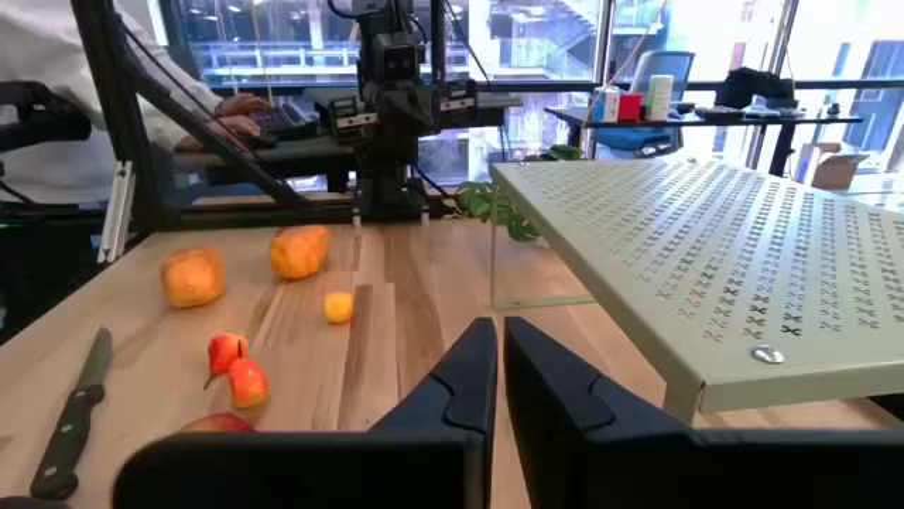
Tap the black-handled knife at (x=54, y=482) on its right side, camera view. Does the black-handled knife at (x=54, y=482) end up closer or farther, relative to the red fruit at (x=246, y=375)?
Farther.
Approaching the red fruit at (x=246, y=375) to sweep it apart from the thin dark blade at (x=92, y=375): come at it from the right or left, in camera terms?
Left.
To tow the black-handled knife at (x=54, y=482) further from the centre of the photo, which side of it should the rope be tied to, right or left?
Left.
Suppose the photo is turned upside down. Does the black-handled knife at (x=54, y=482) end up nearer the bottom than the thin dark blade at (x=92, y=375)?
No.
